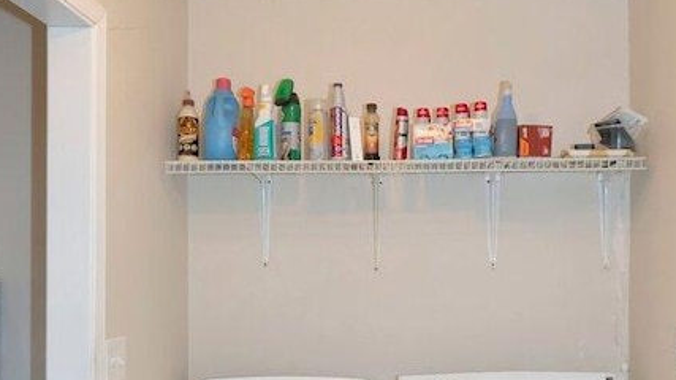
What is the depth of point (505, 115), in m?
2.594
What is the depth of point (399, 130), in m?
2.631
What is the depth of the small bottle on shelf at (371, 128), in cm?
262.5
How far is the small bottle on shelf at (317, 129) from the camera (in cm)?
260.7
